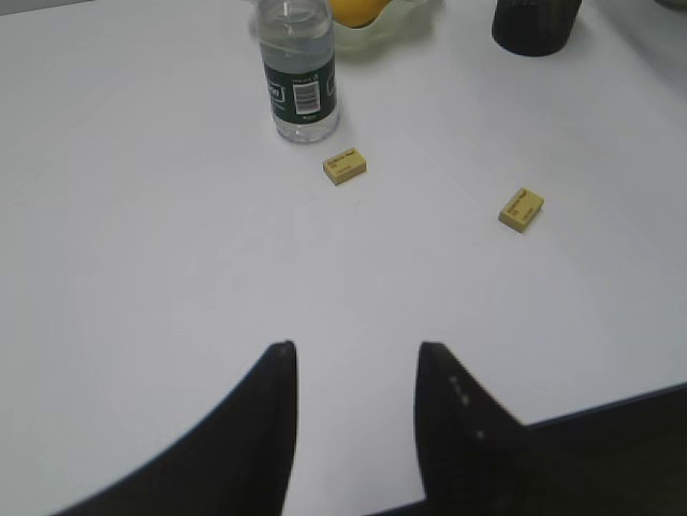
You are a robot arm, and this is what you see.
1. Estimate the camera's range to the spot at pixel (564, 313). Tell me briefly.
0.370 meters from the camera.
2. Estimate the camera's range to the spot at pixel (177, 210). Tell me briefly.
0.433 meters from the camera.
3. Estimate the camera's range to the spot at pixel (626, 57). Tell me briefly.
0.532 meters from the camera.
